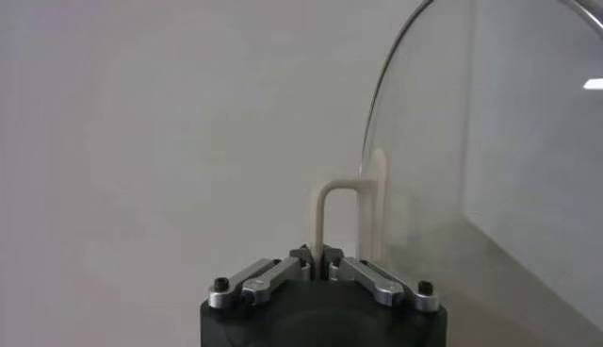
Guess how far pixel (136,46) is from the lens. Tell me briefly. About 0.560m.
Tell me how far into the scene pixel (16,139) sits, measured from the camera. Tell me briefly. About 0.606m from the camera.
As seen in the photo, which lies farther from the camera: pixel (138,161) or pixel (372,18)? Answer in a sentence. The more distant is pixel (138,161).
